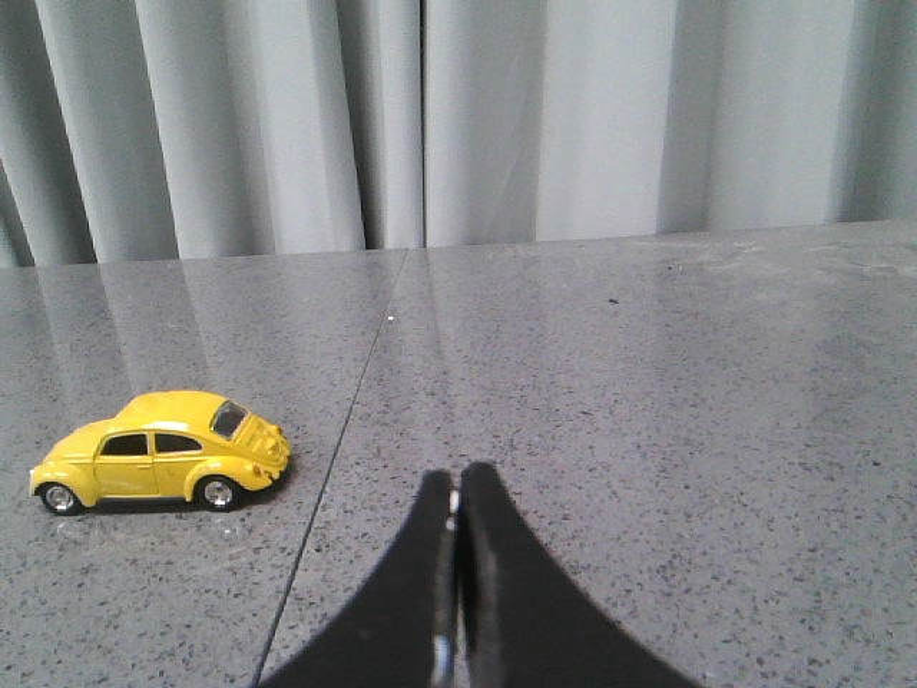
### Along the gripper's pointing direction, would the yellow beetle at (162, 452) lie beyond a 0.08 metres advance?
yes

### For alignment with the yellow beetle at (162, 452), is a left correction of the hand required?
yes

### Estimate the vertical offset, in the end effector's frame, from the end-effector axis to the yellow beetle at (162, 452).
down by 0.081 metres

